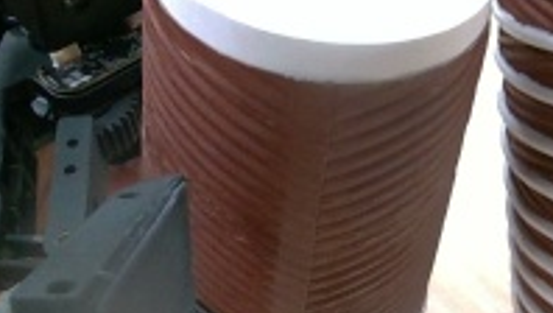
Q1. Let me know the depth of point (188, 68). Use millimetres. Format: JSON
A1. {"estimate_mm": 103}

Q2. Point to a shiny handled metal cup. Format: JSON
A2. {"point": null}

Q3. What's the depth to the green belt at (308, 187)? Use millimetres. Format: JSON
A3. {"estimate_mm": null}

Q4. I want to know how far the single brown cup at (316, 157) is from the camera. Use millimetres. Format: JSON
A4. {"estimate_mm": 101}

